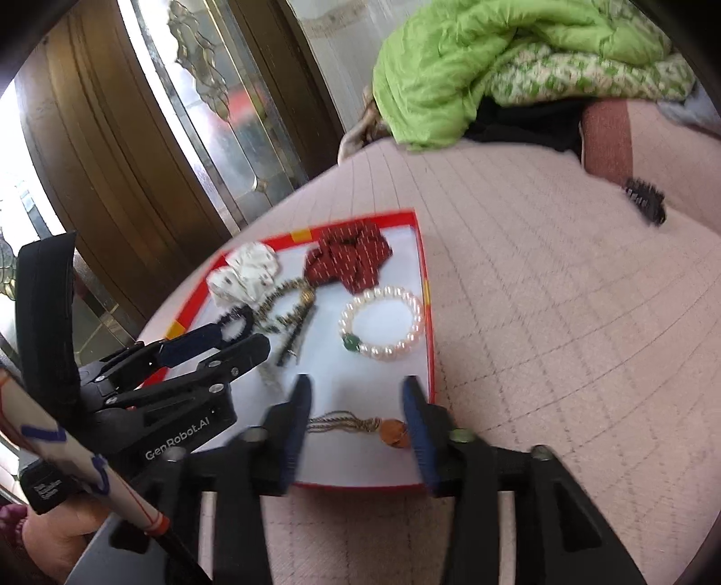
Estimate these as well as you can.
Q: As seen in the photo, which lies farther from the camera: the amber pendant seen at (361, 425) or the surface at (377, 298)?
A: The surface at (377, 298).
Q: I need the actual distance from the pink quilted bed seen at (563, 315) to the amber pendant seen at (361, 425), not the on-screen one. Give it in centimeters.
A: Around 17.1 cm.
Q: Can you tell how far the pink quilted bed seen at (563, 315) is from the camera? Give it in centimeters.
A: Around 16.9 cm.
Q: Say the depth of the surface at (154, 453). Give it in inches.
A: Around 2.9 in.
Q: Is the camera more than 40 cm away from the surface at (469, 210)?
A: No.
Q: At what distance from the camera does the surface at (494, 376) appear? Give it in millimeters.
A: Around 160 mm.
